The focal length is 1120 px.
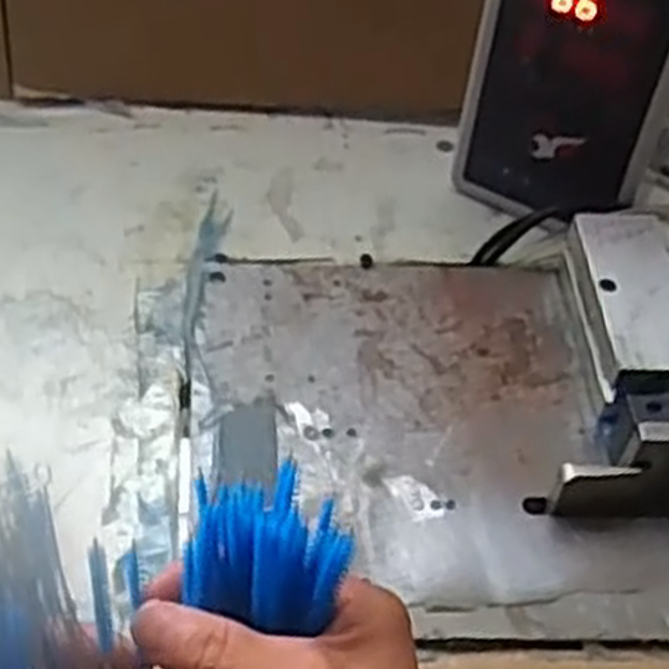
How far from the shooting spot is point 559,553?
505 mm

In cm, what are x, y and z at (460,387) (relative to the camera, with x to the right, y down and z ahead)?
(6.4, 2.7, 57.0)

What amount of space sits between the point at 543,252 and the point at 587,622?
0.770 ft

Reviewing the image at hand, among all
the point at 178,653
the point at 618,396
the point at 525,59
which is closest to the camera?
the point at 178,653

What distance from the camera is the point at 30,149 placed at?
68.4 centimetres

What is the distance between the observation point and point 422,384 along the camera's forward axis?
56.9 centimetres

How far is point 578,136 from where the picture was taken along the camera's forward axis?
0.625m

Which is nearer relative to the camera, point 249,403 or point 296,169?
point 249,403

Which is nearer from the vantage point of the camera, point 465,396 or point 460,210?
point 465,396

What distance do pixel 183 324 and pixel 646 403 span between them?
24.0 centimetres

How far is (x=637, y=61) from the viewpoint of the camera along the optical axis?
57.8 centimetres

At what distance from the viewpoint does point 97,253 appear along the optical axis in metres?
0.629

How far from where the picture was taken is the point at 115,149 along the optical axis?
69.0 cm

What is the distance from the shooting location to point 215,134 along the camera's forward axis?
2.335 feet

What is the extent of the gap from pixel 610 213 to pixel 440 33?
0.191 meters

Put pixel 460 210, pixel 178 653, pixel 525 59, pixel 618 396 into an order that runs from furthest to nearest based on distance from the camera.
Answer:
pixel 460 210, pixel 525 59, pixel 618 396, pixel 178 653

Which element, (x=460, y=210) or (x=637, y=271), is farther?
(x=460, y=210)

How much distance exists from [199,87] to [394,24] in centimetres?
13.3

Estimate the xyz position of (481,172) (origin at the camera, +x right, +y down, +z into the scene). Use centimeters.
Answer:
(8.6, -9.4, 66.8)

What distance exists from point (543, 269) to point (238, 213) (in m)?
0.178

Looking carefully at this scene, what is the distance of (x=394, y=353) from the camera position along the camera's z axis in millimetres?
581

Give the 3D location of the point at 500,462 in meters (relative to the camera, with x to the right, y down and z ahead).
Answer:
(0.080, 0.062, 0.539)

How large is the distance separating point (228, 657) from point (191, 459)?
0.599 feet
